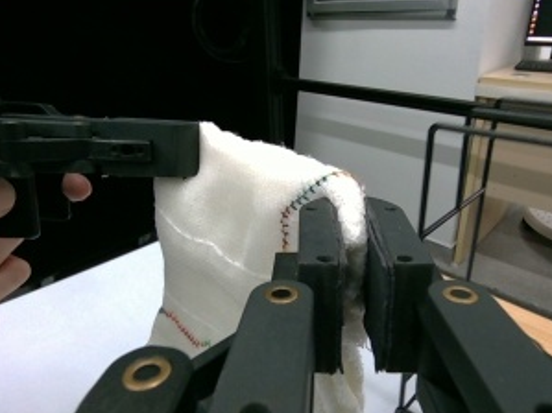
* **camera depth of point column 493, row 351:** 0.053 metres
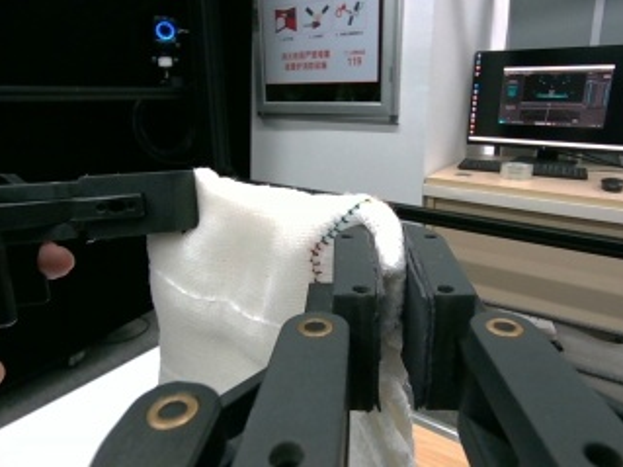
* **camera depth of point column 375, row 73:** 1.408 metres
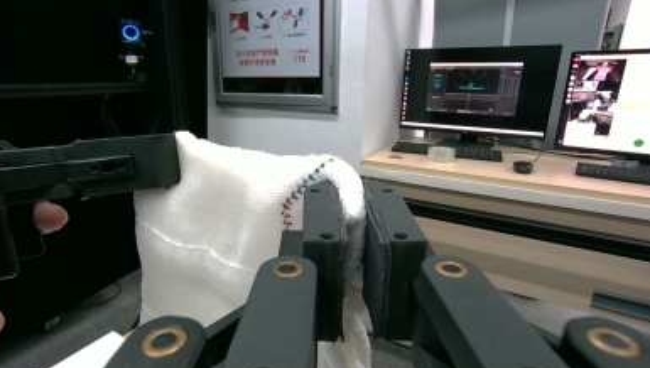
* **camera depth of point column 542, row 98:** 1.433 metres
